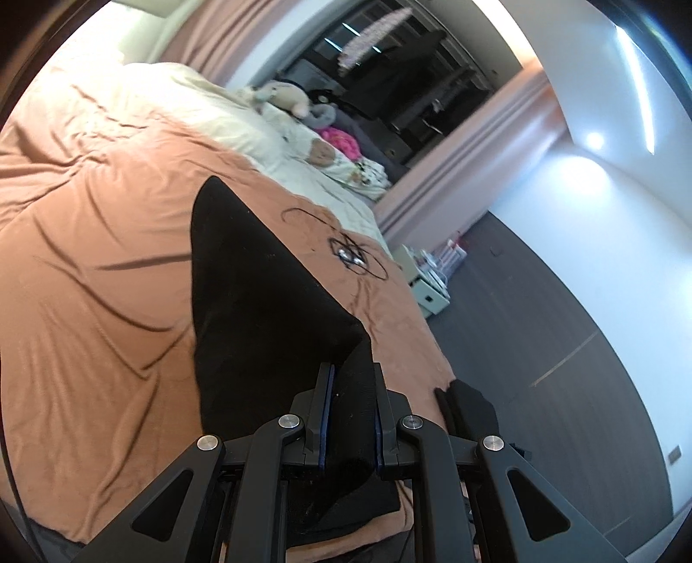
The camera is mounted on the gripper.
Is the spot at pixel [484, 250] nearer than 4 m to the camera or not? Yes
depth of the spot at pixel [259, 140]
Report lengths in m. 0.835
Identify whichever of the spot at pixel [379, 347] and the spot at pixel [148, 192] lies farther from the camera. spot at pixel [379, 347]
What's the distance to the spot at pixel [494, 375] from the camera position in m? 1.368
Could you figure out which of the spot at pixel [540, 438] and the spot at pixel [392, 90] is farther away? spot at pixel [392, 90]
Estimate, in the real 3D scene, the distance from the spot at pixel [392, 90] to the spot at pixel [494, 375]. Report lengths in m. 1.935
